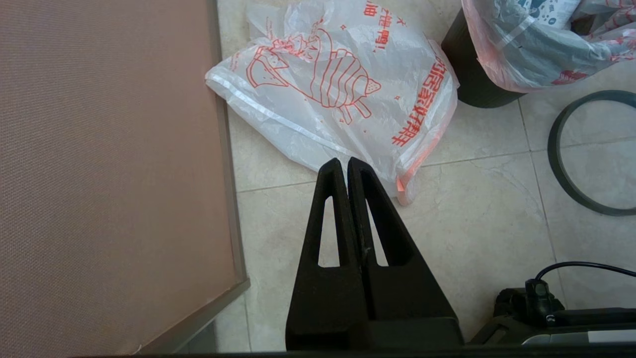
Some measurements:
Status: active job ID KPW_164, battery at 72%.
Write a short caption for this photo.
A robot gripper reaches towards a printed plastic bag on a tiled floor.

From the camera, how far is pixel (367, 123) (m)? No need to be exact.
0.61 metres

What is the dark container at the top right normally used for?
Holding rubbish

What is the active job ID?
The active job ID is KPW_164.

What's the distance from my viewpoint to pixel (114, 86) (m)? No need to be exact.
0.33 metres

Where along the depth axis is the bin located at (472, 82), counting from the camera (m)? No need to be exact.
0.59 metres

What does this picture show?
A black gripper points over a pale tiled floor towards a white plastic bag with red printing, with a brown panel on the left and a lined bin and a grey ring on the right.

